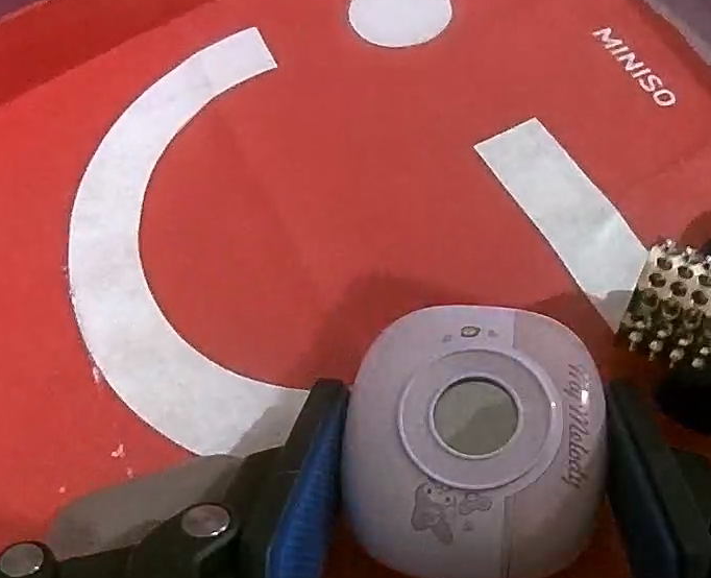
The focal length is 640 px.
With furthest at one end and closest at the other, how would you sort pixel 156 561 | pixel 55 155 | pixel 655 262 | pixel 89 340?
pixel 55 155 → pixel 89 340 → pixel 655 262 → pixel 156 561

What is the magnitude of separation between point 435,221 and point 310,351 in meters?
0.044

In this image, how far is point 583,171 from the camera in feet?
0.520

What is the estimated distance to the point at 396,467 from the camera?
100 mm

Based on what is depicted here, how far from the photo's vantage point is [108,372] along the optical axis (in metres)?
0.142

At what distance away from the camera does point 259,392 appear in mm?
138

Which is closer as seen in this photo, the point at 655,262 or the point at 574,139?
the point at 655,262

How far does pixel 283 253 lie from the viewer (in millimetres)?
154

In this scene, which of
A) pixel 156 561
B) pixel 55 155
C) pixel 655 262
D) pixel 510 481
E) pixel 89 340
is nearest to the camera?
pixel 156 561

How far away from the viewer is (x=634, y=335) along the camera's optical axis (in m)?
0.118

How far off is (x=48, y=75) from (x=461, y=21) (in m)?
0.132

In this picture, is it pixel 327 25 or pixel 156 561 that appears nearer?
pixel 156 561

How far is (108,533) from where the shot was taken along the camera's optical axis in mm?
105

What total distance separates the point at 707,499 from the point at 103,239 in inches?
5.71

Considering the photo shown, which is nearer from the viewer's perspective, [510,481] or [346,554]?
[510,481]

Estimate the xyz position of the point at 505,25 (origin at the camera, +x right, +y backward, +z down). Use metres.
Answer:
(0.044, -0.183, -0.081)

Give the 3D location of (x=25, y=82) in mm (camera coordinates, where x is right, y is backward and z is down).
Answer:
(-107, -177, -61)

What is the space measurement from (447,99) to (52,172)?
115 mm

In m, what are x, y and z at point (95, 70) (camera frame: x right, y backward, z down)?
(-0.083, -0.181, -0.065)

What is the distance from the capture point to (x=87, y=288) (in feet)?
0.497

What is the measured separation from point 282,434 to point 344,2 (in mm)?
133

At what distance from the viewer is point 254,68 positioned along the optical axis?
180mm

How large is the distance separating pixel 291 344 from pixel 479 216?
0.182 feet
